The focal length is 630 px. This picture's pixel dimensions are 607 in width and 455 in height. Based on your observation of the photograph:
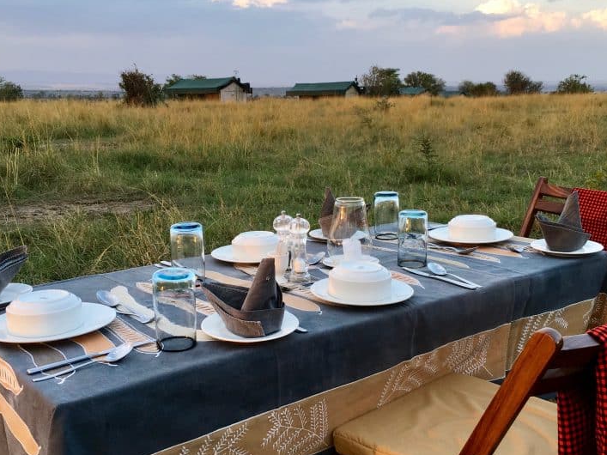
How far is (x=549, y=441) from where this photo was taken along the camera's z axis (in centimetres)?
149

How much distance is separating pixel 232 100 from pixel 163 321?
19.5 meters

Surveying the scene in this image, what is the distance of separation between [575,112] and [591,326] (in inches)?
512

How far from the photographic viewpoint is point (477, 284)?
5.89 feet

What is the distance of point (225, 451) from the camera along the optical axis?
4.26 feet

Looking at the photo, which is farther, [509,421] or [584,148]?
[584,148]

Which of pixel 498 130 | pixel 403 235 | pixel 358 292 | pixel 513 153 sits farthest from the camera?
pixel 498 130

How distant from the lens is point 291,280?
1.80m

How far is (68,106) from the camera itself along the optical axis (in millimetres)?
13593

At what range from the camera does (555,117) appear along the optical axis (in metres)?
13.5

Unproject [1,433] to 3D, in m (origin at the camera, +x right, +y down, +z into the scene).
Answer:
(-0.66, 0.45, 1.37)

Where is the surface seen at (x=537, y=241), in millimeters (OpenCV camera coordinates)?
(859, 52, 2327)

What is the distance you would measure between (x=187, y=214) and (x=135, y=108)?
410 inches

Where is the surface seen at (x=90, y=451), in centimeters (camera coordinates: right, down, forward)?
(-37, 39, 110)

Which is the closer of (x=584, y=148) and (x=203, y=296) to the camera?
(x=203, y=296)

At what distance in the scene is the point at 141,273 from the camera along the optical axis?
74.7 inches

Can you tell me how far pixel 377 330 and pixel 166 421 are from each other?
0.56m

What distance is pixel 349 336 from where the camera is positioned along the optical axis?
1.46 m

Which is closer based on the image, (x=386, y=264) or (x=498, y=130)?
(x=386, y=264)

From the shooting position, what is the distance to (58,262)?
13.4 feet

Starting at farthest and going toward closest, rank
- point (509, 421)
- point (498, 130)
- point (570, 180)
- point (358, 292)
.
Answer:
point (498, 130) → point (570, 180) → point (358, 292) → point (509, 421)

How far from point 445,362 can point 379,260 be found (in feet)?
1.41

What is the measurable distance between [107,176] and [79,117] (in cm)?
580
